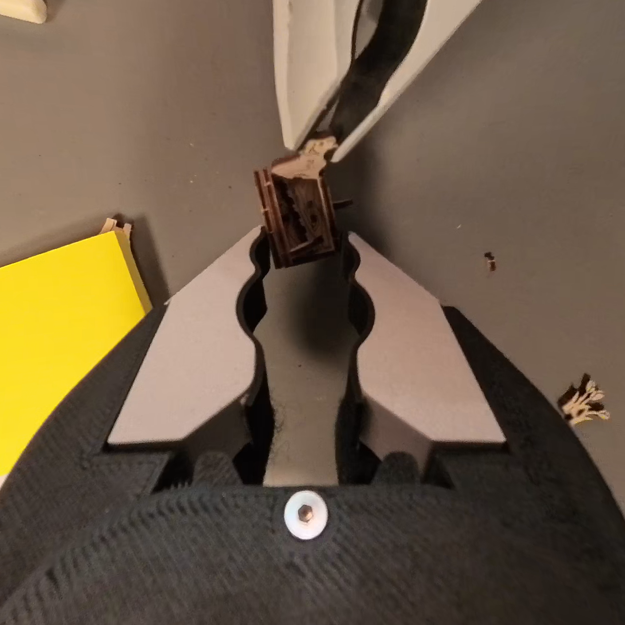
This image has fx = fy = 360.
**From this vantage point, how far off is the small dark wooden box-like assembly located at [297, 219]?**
Roughly 5.2 inches

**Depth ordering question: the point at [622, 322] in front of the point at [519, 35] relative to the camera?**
No

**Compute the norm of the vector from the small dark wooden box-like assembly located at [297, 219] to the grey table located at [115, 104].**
Roughly 3.6 inches

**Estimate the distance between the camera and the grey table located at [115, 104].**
Roughly 5.4 inches

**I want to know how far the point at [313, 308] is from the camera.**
Roughly 6.2 inches

